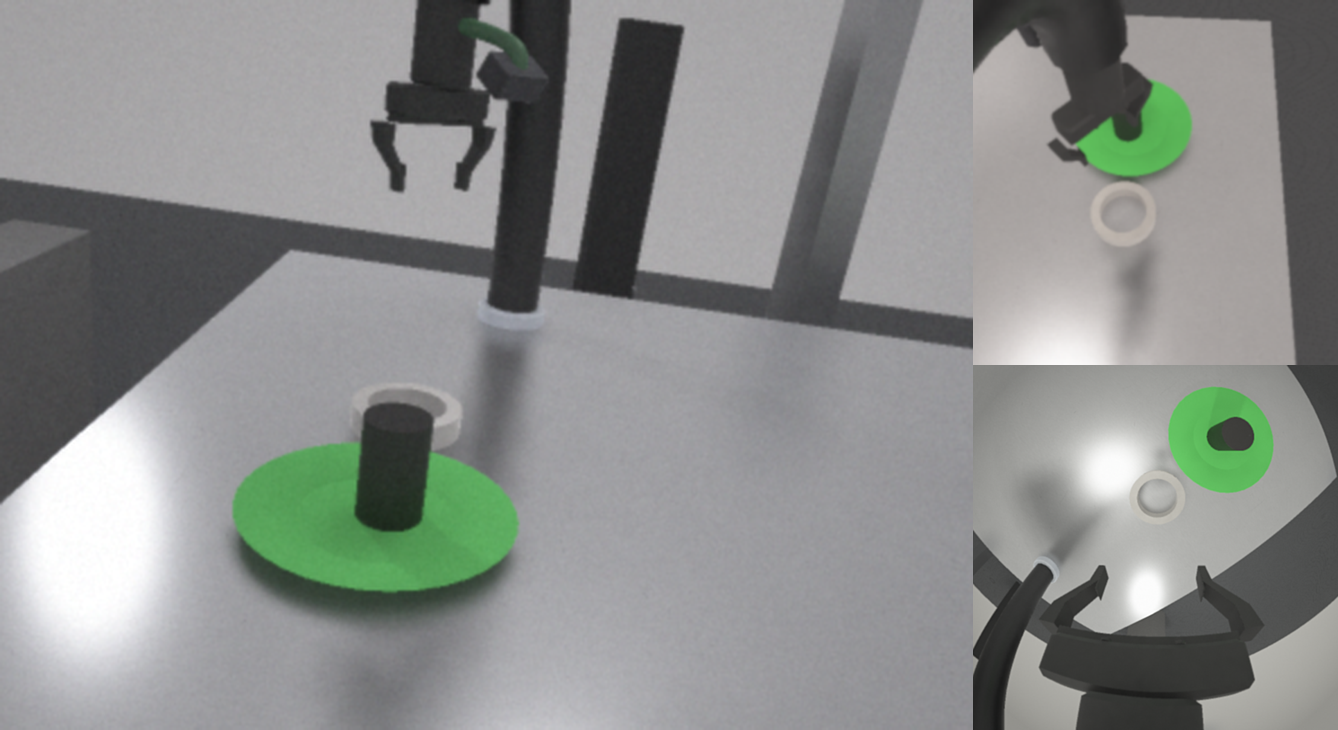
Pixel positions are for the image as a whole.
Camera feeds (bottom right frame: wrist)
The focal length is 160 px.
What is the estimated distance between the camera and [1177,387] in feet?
0.65

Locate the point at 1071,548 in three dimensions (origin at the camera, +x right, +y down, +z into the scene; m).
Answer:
(-0.218, 0.003, 0.389)

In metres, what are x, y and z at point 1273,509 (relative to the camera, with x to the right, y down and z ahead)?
(0.281, -0.092, 0.313)

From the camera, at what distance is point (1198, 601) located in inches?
71.25

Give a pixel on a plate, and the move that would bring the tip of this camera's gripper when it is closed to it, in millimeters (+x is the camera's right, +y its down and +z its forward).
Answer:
[1210,460], offset (107, -185, 146)

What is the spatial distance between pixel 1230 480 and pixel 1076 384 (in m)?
0.38

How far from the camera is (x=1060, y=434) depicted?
243 millimetres

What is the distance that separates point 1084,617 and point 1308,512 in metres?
2.06

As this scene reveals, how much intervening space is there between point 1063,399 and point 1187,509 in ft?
1.19

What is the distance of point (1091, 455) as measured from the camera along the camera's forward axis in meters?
0.27

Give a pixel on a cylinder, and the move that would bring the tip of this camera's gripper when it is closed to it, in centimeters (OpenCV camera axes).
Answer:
(1231, 435), offset (10.8, -17.7, 5.2)

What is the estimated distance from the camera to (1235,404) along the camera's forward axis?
197 millimetres

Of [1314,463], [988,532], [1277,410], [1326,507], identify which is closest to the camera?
[1277,410]

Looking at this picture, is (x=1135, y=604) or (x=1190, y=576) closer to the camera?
(x=1190, y=576)

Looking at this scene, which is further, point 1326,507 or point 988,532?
point 1326,507

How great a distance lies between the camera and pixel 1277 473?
268 mm

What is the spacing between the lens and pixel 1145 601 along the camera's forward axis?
48.1 centimetres

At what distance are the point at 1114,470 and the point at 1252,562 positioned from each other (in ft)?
5.46

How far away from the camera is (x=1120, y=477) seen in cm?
29.8
